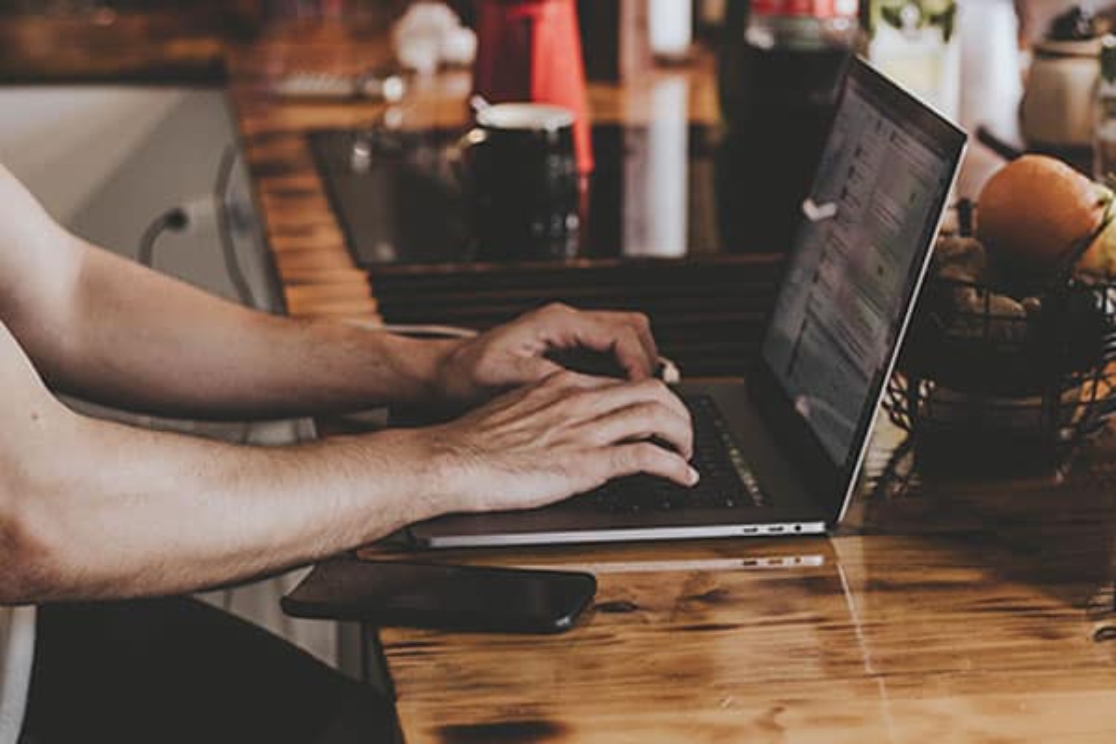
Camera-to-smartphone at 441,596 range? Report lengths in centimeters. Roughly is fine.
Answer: About 120 cm
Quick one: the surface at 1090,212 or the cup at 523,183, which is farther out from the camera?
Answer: The cup at 523,183
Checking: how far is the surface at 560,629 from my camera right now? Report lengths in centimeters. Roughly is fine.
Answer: About 118 cm
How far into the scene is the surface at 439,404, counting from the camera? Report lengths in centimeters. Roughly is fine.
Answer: About 146 cm
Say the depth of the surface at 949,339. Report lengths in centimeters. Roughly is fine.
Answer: About 133 cm
